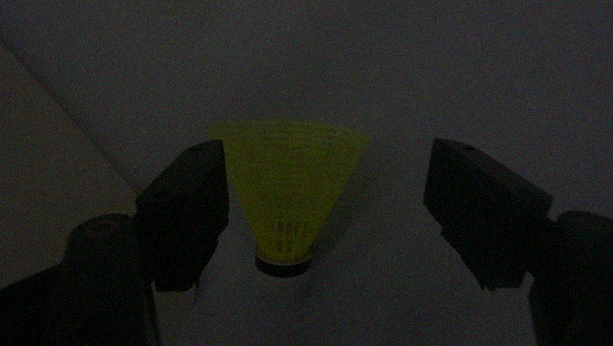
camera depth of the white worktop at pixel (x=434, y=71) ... 0.152 m
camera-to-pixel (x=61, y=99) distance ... 0.181 m
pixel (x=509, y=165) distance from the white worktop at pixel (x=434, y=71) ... 0.057 m
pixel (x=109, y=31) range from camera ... 0.177 m
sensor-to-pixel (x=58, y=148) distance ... 0.174 m
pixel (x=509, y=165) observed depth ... 0.146 m
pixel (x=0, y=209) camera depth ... 0.175 m
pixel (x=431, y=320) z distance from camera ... 0.150 m
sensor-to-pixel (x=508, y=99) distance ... 0.147 m
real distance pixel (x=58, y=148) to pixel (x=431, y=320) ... 0.218 m
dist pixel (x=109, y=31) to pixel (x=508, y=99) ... 0.215 m
